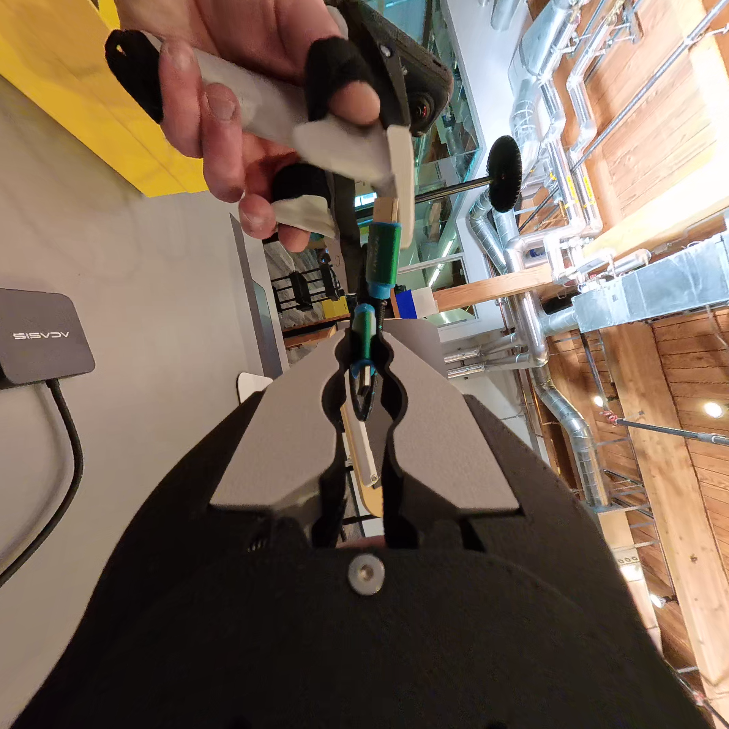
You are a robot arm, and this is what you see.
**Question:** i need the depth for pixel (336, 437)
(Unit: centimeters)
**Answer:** Roughly 7.9 cm.

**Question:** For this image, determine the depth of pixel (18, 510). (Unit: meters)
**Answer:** It's about 0.180 m away.

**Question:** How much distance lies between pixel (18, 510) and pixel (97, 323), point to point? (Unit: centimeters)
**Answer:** Just about 15.0 cm.

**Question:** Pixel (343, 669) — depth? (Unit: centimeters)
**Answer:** It's about 4.0 cm away.

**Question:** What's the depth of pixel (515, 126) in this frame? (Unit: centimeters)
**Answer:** 281.2 cm, roughly.

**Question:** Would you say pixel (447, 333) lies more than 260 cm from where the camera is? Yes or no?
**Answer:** yes

